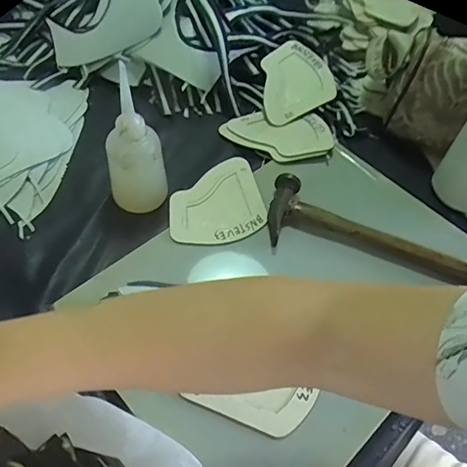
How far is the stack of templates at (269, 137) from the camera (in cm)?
60.2
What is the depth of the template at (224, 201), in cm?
52.9
